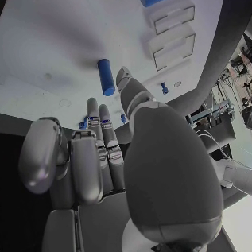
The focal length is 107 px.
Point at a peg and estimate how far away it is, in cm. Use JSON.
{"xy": [107, 76], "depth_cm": 12.0}
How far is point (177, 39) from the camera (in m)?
0.119
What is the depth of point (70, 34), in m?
0.086
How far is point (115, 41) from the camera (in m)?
0.118
